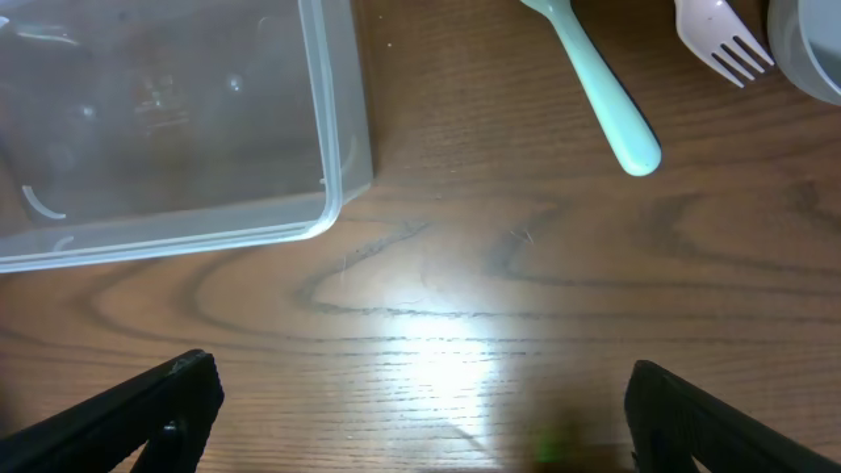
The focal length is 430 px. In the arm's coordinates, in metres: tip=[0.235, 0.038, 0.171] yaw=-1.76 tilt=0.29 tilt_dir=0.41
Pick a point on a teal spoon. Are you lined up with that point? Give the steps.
Teal spoon: pixel (632, 139)
Going straight down, the gripper lands at: (465, 236)
Offset right in the image ≈ 0.092 m
Offset up in the image ≈ 0.060 m
Image right, in the arm's axes = (cos(yaw), sin(yaw)) = (cos(-1.76), sin(-1.76)) = (-0.188, -0.982)
Image up, in the arm's axes = (-sin(yaw), cos(yaw)) = (0.982, -0.188)
Move = offset right × image right + offset up × image up = 0.092 × (-0.188, -0.982) + 0.060 × (0.982, -0.188) = (0.042, -0.102) m
Goal = tip + move = (0.235, 0.038) + (0.042, -0.102) = (0.277, -0.064) m
Length of the move = √(0.042² + (-0.102)²) = 0.110 m
Lined up (within 0.02 m)? 0.110 ≥ 0.02, so no
